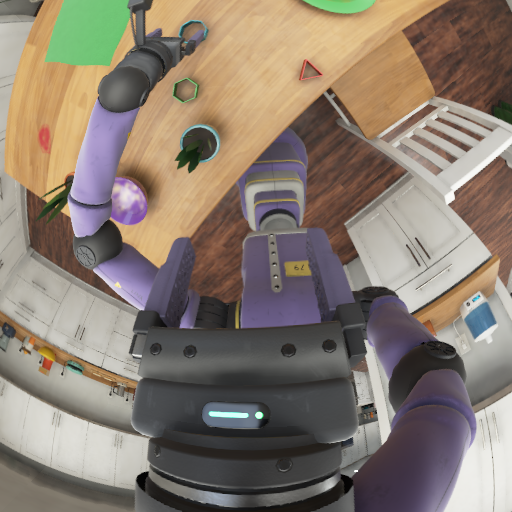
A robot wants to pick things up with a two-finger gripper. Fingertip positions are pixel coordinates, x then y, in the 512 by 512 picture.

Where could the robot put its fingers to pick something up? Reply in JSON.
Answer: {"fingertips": [[303, 89], [309, 52]]}

